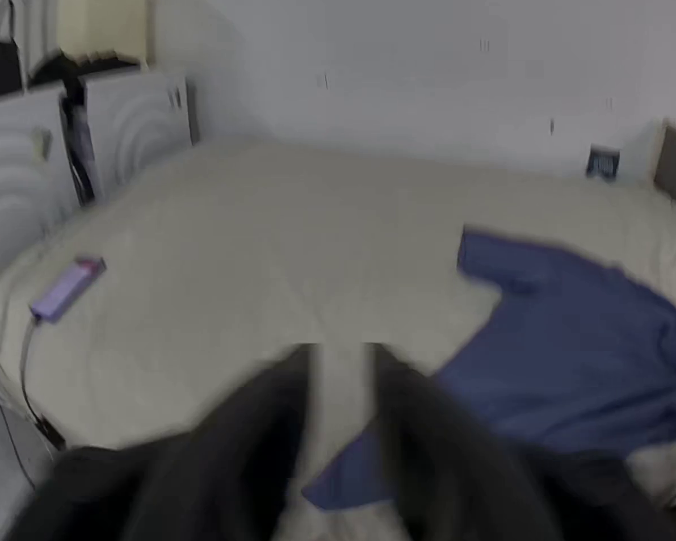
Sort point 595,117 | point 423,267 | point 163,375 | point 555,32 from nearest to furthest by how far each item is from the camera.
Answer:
point 163,375 → point 423,267 → point 555,32 → point 595,117

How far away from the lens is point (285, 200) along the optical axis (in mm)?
723

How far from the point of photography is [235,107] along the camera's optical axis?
4.238ft

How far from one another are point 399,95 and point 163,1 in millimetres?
1253

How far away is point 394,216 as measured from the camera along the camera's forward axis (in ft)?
2.204

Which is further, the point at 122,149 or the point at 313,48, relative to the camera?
the point at 313,48

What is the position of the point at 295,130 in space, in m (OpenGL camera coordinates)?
(-0.190, 0.604, -1.305)

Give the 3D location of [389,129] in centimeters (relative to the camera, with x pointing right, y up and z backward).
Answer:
(21.1, 57.2, -121.5)

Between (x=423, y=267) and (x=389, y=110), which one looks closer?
(x=423, y=267)

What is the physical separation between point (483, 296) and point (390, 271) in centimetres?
15.4

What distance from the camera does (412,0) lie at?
2.918 ft

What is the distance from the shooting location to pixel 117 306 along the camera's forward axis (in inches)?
17.14

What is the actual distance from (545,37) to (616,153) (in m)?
0.628

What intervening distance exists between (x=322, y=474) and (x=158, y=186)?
0.814 metres

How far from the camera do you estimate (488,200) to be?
73.9 centimetres

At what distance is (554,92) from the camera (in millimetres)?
965

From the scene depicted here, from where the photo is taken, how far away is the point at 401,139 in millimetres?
1233

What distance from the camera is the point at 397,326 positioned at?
1.400 feet

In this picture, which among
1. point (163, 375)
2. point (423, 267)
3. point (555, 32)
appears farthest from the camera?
point (555, 32)

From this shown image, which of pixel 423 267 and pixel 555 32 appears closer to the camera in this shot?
pixel 423 267

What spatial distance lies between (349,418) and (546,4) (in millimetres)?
1460

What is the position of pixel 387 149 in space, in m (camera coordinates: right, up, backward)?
(0.210, 0.501, -1.267)

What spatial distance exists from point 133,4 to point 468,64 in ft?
4.856
